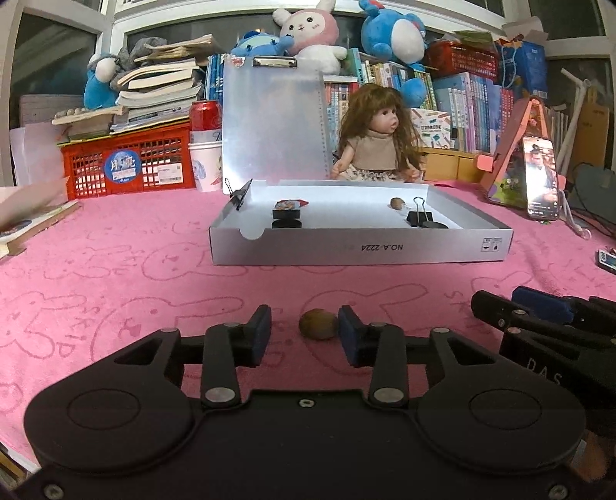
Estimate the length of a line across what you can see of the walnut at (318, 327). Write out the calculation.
Real size ≈ 1.9 cm
Opposite edges: (318, 308), (318, 340)
Apparent size = 340 - 308 = 32 px
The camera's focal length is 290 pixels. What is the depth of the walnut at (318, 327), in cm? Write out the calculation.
Depth = focal length · real size / apparent size = 290 · 1.9 / 32 = 17.2 cm
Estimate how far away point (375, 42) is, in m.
0.59
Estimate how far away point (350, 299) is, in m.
0.21
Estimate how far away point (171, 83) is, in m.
0.51
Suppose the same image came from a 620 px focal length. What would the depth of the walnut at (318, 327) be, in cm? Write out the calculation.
Depth = focal length · real size / apparent size = 620 · 1.9 / 32 = 36.8 cm
